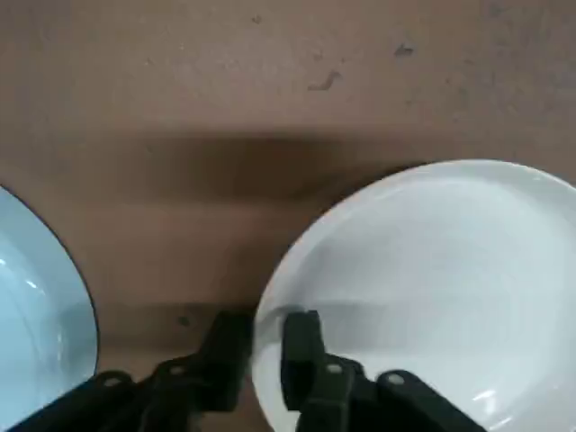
> Would you say the spot at pixel (x=216, y=28) or the spot at pixel (x=393, y=260) is farther from the camera?
[A] the spot at pixel (x=216, y=28)
[B] the spot at pixel (x=393, y=260)
[B]
> Of the spot at pixel (x=28, y=105) and the spot at pixel (x=90, y=320), is the latter farther from the camera?
[A] Yes
[B] No
[A]
> Depth estimate for the blue plate seen at (x=40, y=305), please.
[A] 148 mm
[B] 358 mm
[C] 230 mm
[D] 557 mm
[A]
> Find the depth of the spot at pixel (x=463, y=28).
[A] 252 mm
[B] 147 mm
[B]
> Work out how far the spot at pixel (x=431, y=167) is from the camera's viewpoint.
[A] 239 mm
[B] 91 mm
[C] 148 mm
[C]
> Range to the spot at pixel (x=77, y=224)?
[A] 160 mm
[B] 425 mm
[C] 261 mm
[D] 694 mm
[A]
